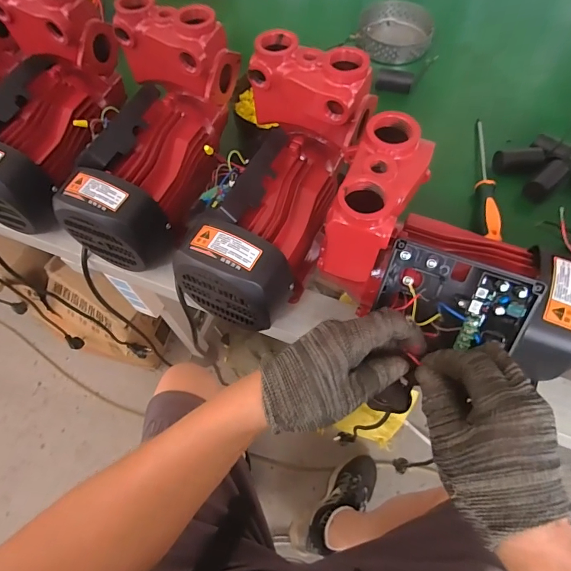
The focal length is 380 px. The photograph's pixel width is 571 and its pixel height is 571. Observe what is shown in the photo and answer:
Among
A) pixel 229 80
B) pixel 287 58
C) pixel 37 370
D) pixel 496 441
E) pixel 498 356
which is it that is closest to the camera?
pixel 496 441

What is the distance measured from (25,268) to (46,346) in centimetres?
31.2

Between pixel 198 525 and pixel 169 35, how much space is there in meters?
0.58

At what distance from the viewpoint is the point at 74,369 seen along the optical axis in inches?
46.27

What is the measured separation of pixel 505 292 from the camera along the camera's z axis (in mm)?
321

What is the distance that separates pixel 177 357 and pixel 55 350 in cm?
38.2

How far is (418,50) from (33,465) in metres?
1.40

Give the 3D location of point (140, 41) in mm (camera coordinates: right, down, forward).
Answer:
(-152, -257, 400)

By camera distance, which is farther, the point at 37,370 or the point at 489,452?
the point at 37,370

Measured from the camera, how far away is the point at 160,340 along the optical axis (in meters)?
1.15

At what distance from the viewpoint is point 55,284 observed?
1047 mm

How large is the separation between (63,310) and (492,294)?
1.09 meters

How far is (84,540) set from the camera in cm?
26.8

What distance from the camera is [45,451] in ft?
3.65

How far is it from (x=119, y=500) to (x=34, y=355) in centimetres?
115.2

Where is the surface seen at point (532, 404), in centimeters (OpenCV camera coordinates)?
(16.5, 8.0, 25.4)

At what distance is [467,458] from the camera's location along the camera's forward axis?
260mm

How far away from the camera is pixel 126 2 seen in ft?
1.29

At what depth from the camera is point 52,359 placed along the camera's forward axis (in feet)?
3.92

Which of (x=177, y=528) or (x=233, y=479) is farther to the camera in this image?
(x=233, y=479)

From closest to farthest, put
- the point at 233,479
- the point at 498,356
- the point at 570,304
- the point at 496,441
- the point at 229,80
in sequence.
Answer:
the point at 496,441 < the point at 498,356 < the point at 570,304 < the point at 229,80 < the point at 233,479

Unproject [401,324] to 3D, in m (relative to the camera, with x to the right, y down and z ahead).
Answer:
(0.094, 0.031, 0.309)
